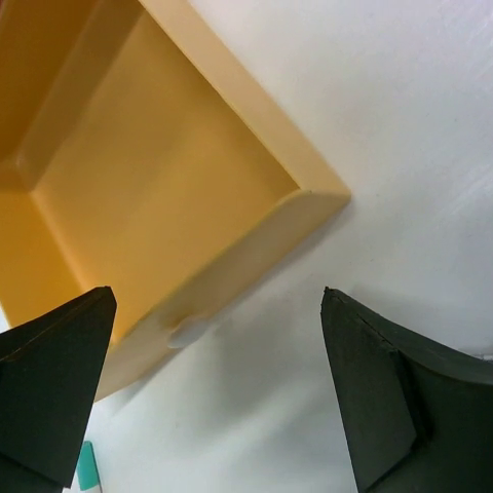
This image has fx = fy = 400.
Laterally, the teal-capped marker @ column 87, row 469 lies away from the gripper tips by 0.096 m left.
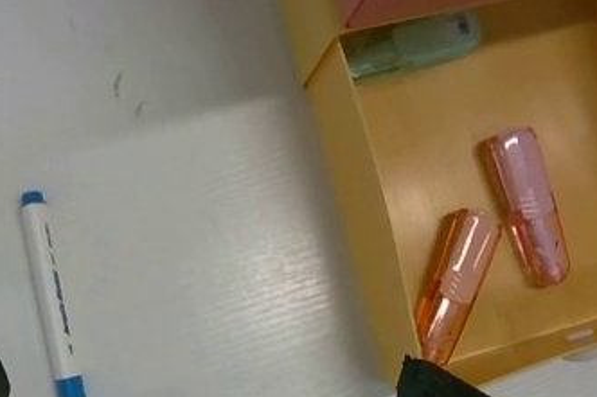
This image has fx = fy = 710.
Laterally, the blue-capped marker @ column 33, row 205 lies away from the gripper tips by 0.086 m left.
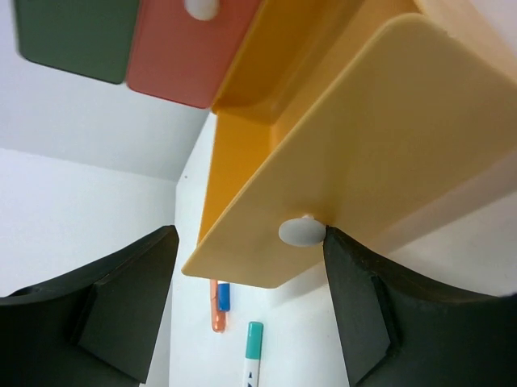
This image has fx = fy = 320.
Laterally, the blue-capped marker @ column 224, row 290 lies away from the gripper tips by 0.035 m left.
